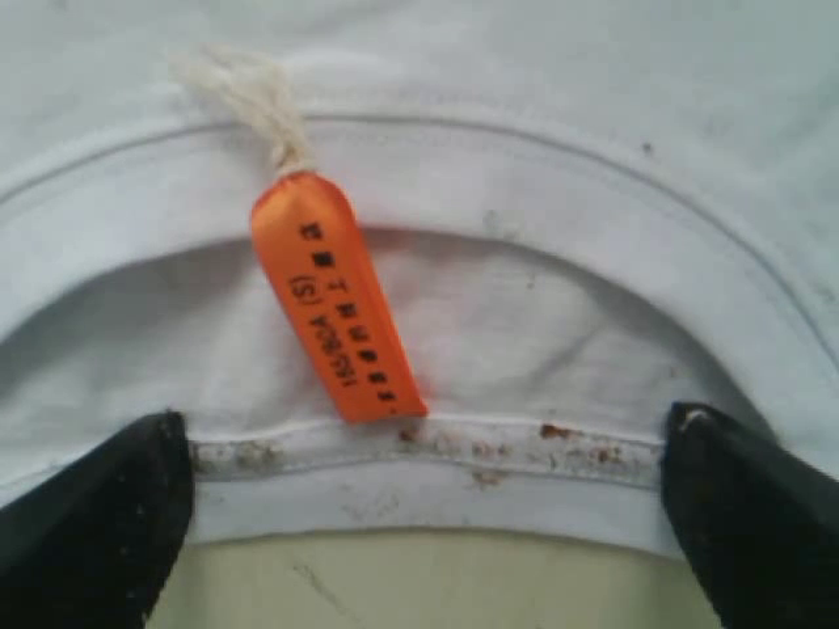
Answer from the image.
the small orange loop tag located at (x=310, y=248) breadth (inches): 0.6
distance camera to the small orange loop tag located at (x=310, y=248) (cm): 9.2
